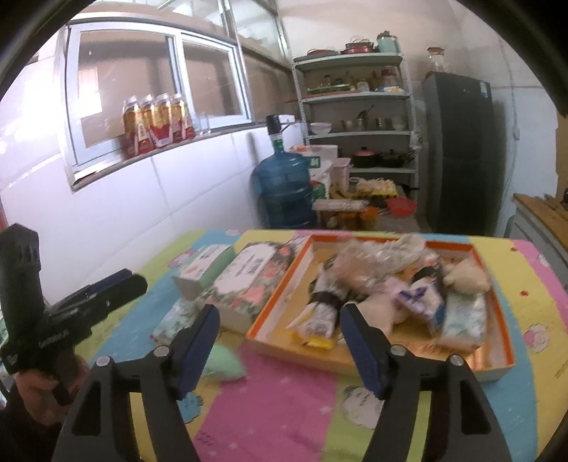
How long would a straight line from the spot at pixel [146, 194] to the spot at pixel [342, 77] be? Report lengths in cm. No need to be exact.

Around 209 centimetres, point to point.

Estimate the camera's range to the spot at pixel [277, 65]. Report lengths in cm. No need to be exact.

Looks like 145 centimetres.

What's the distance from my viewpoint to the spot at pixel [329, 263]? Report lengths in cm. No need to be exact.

31 centimetres, roughly.

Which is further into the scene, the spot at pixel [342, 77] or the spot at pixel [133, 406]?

I'd go with the spot at pixel [342, 77].

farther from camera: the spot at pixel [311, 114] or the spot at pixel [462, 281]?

Looks like the spot at pixel [311, 114].

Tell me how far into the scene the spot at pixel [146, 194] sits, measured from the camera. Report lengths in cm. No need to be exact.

Roughly 51 centimetres from the viewpoint.

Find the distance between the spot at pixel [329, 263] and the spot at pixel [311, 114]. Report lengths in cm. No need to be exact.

Estimated: 212 centimetres.

